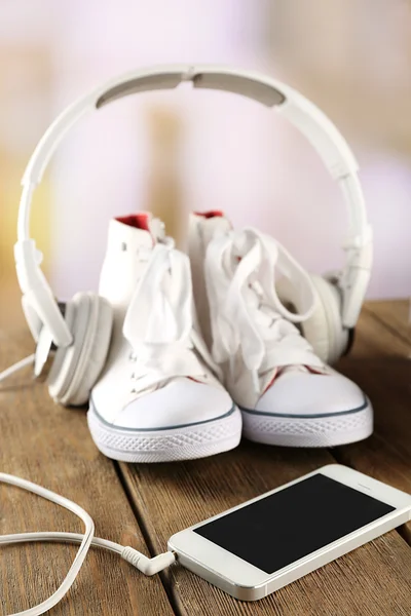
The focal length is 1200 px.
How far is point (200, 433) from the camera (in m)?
0.635
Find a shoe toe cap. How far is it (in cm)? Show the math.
Pixel: (176, 407)
Edge pixels: (115, 418), (230, 397)
Apparent size = sqrt((230 - 115)**2 + (418 - 397)**2) = 117 px
True size ~ 6.3 cm
Depth = focal length * true size / apparent size = 1200 * 6.3 / 117 = 64.6 cm
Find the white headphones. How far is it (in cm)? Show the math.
Pixel: (95, 311)
Edge pixels: (24, 305), (353, 157)
Apparent size = sqrt((353 - 24)**2 + (305 - 157)**2) = 361 px
True size ~ 21.3 cm
Depth = focal length * true size / apparent size = 1200 * 21.3 / 361 = 70.8 cm
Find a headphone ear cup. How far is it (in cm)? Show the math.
Pixel: (82, 349)
Edge pixels: (66, 405), (97, 295)
Apparent size = sqrt((97 - 66)**2 + (405 - 295)**2) = 114 px
True size ~ 6.6 cm
Depth = focal length * true size / apparent size = 1200 * 6.6 / 114 = 69.5 cm
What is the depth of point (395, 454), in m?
0.670
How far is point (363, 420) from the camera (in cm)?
66.6
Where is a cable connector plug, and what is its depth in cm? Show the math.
Pixel: (147, 562)
Edge pixels: (121, 556), (172, 564)
Apparent size = sqrt((172 - 121)**2 + (564 - 556)**2) = 52 px
True size ~ 2.4 cm
Depth = focal length * true size / apparent size = 1200 * 2.4 / 52 = 55.4 cm
